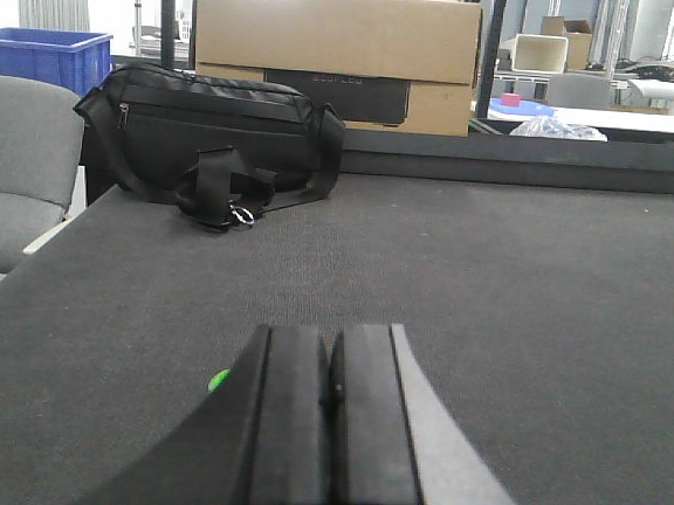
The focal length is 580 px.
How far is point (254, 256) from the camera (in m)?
0.601
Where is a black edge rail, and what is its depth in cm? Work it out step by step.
Position in the image: (520, 159)
Edges: (524, 185), (526, 138)
Size in pixels = √((526 − 524)² + (185 − 138)²) = 47 px
True size ≈ 7.8 cm
Distance from the camera = focal length × true size / size in pixels = 580 × 7.8 / 47 = 96.3 cm
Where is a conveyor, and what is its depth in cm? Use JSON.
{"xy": [486, 293], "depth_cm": 55.2}
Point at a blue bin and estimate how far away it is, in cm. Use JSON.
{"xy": [34, 54], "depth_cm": 136.8}
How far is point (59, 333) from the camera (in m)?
0.437
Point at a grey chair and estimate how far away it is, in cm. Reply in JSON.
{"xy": [9, 166], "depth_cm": 112.9}
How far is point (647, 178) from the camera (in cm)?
96.2
